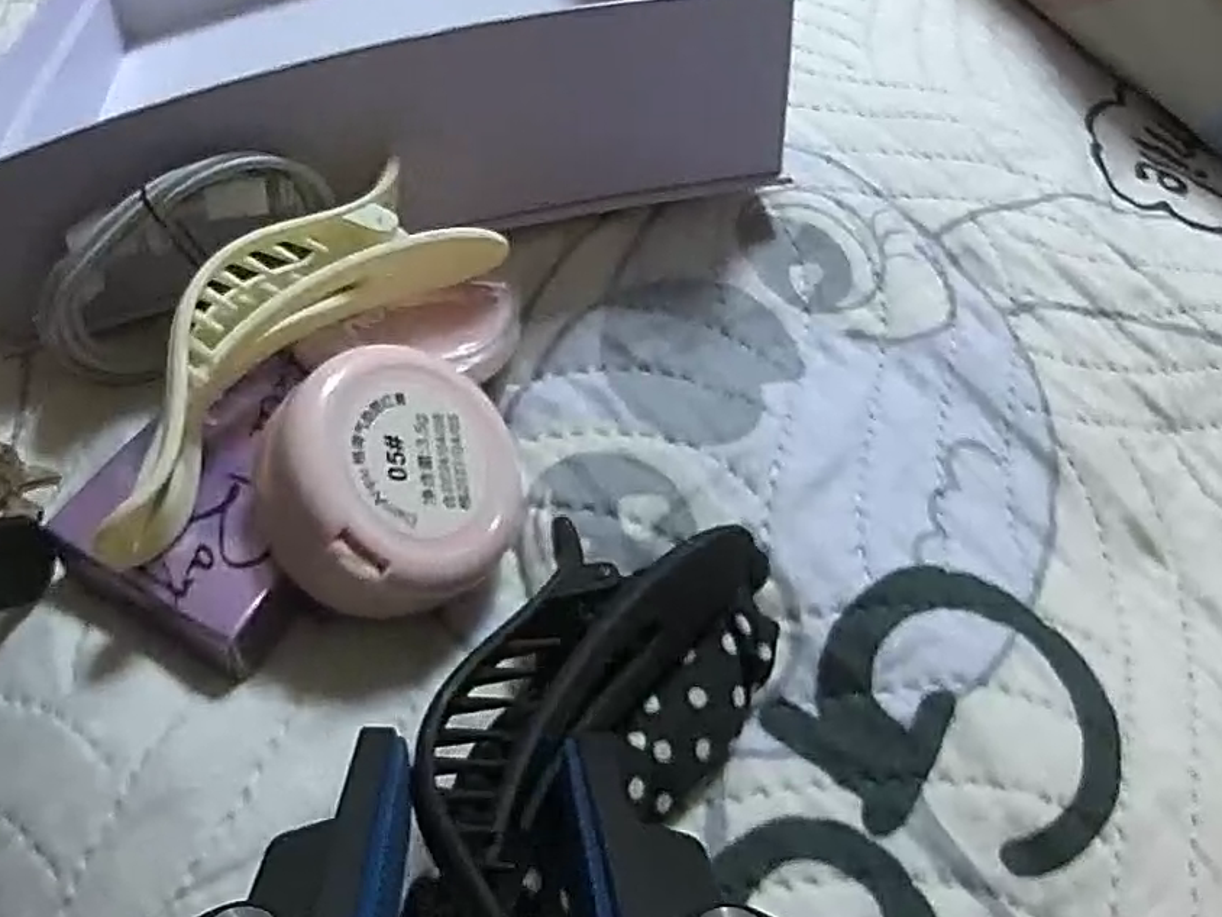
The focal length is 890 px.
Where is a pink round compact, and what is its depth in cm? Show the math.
Position in the image: (385, 490)
Endpoints: (326, 363), (444, 600)
Size in the image = sqrt((444 - 326)^2 + (600 - 363)^2) = 265 px
Physical size ≈ 4.8 cm
Distance = focal length * physical size / size in the image = 890 * 4.8 / 265 = 16.1 cm
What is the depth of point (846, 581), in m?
0.169
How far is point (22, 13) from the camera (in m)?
0.367
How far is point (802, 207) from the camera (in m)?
0.232
